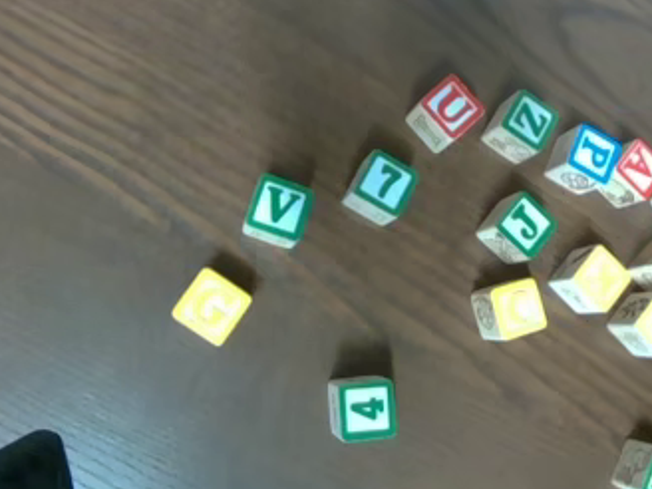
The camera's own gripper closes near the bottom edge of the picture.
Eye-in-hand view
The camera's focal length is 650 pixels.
Q1. Determine whether the yellow cube located at [211, 309] is positioned to the right of the gripper in the frame. Write 1 for yes and 0 for no.
A1. 0

Q2. Please report the distance between the lens and the yellow cube located at [211, 309].
A2. Roughly 33.2 centimeters.

